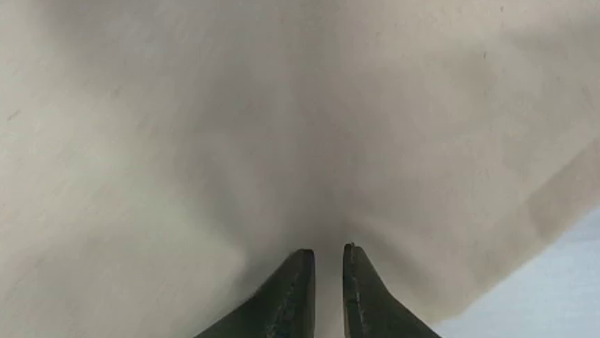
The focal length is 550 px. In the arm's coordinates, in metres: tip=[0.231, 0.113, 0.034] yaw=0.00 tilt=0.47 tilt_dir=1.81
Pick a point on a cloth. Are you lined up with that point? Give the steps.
Cloth: pixel (188, 69)
Spot straight below the gripper: (334, 240)
Offset right in the image ≈ -0.038 m
Offset up in the image ≈ 0.049 m
Image right, in the arm's axes = (cos(yaw), sin(yaw)) = (cos(0.00), sin(0.00)) = (1.000, 0.000)
Image up, in the arm's axes = (-sin(yaw), cos(yaw)) = (0.000, 1.000)
Move = offset right × image right + offset up × image up = -0.038 × (1.000, 0.000) + 0.049 × (0.000, 1.000) = (-0.038, 0.049) m
Goal = tip + move = (0.231, 0.113) + (-0.038, 0.049) = (0.193, 0.162) m
Distance to move = √((-0.038)² + 0.049²) = 0.062 m
Lined up (within 0.02 m)? 0.062 ≥ 0.02, so no
